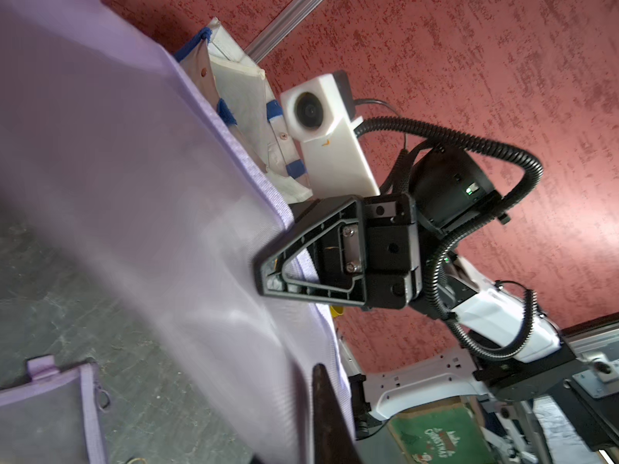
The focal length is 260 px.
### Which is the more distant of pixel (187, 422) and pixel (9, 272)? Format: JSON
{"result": "pixel (187, 422)"}

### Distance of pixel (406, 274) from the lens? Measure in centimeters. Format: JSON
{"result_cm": 16.3}

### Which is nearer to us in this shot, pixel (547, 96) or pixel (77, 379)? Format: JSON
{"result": "pixel (77, 379)"}

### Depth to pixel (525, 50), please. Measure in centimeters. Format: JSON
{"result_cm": 57.1}

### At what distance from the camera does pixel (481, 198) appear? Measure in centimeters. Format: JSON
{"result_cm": 21.0}

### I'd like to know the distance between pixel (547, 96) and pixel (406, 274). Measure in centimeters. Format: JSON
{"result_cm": 69.7}

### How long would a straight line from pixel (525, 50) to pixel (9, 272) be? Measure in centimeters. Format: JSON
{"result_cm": 93.6}

